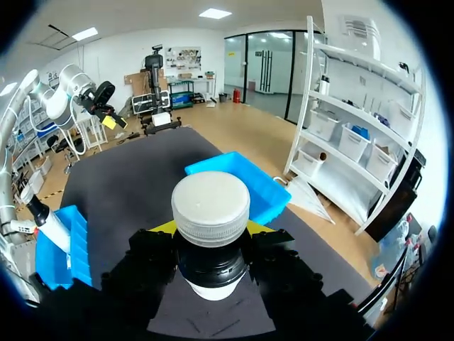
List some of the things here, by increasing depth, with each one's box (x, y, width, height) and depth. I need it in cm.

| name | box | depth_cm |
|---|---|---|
| blue plastic bin | [185, 152, 106, 73] | 37.5 |
| white plastic bin | [309, 110, 30, 31] | 107.8 |
| white plastic bin | [297, 149, 27, 28] | 129.4 |
| brown cardboard box | [124, 69, 43, 28] | 305.2 |
| red fire extinguisher | [233, 89, 7, 14] | 425.8 |

